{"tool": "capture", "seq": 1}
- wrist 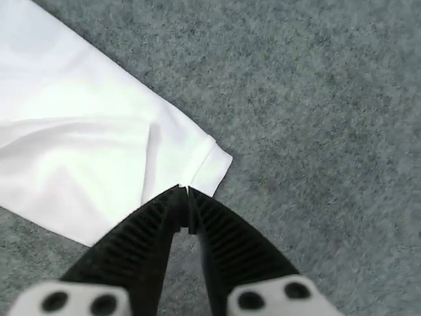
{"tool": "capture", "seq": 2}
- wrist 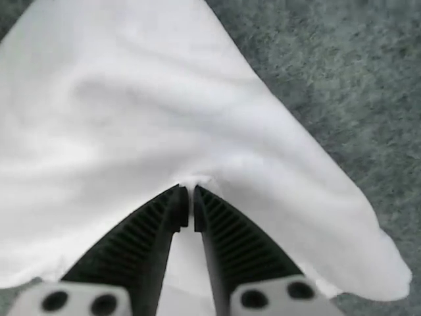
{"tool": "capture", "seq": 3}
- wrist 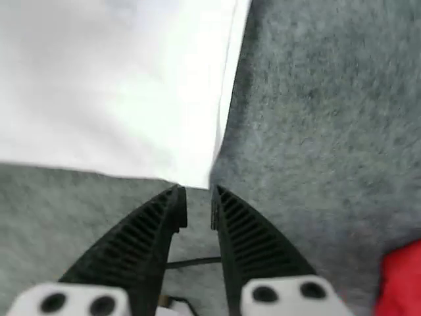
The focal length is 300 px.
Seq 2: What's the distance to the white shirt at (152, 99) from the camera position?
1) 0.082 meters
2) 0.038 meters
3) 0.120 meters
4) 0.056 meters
3
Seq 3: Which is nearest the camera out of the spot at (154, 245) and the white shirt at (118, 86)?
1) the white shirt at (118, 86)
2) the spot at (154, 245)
2
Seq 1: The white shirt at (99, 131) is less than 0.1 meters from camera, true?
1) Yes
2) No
2
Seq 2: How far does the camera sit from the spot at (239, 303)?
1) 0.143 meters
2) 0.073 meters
2
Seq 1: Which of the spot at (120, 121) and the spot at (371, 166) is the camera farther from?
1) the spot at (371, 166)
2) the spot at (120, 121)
1
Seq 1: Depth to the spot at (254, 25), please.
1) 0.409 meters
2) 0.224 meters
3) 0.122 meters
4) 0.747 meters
2
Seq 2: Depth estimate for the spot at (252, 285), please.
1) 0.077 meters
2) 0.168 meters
1
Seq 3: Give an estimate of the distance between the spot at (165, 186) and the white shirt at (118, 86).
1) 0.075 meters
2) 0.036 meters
1
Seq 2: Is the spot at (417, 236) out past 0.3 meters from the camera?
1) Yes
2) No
2
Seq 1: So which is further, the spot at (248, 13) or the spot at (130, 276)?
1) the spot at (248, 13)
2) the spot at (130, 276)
1
